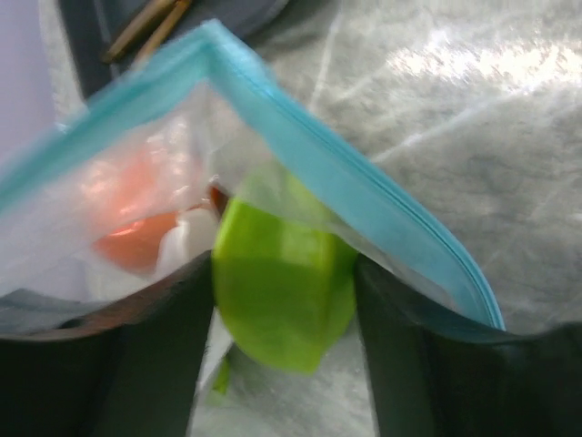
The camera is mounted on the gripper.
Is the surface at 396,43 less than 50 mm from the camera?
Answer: No
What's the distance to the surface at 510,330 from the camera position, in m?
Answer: About 0.122 m
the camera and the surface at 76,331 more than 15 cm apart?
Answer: No
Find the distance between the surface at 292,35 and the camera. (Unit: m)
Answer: About 0.156 m
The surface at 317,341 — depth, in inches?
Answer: About 5.2 in
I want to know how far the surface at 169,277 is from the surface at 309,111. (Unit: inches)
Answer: About 3.6 in
